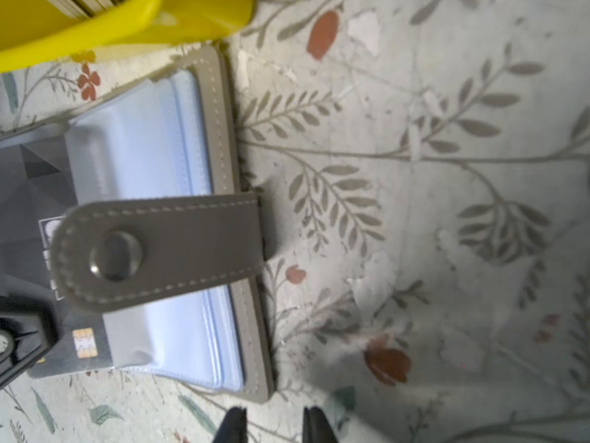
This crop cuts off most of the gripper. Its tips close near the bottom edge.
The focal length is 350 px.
For pointing at the strap located at (160, 245), the required shift in the wrist image is up.
The along-axis distance from the fingertips to the holder located at (228, 136) works out to 40 millimetres.
Counting only the direction the gripper points, the gold chip located at (84, 344) is ahead of the jaw tips by 44 millimetres.
Depth aside, aligning with the holder located at (228, 136) needs a move of 12 millimetres to the left and 63 millimetres up.
